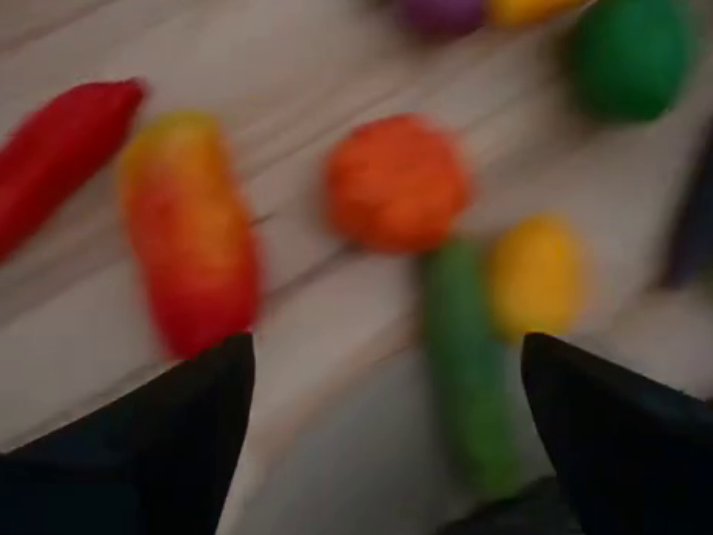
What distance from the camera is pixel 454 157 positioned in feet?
0.848

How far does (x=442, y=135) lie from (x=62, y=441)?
234 millimetres

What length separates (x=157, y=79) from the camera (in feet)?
0.865

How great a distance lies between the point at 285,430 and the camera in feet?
0.933

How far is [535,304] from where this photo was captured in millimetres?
278

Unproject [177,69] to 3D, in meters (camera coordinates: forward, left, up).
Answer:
(0.267, 0.096, 0.106)

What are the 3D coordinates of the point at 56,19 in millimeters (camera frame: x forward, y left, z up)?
(249, 151, 125)

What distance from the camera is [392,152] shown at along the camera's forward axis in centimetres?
24.7

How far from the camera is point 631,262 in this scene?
0.364m

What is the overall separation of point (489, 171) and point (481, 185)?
0.036 feet

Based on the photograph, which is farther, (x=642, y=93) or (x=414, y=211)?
(x=642, y=93)

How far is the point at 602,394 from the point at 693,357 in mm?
378

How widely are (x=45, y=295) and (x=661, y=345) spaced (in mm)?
404

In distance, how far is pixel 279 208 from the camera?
0.284 meters

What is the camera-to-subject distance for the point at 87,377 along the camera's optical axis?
25.2 cm

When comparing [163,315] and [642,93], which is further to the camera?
[642,93]

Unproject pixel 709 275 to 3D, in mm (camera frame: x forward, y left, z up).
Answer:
(374, -263, -6)

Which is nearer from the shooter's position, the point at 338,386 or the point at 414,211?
the point at 414,211

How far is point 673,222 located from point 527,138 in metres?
0.137

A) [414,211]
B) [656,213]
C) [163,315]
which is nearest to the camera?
[163,315]

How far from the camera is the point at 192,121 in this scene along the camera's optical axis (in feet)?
0.754

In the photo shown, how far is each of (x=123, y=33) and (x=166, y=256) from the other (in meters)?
0.132

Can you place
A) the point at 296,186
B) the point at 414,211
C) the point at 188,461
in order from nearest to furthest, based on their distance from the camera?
the point at 188,461 < the point at 414,211 < the point at 296,186
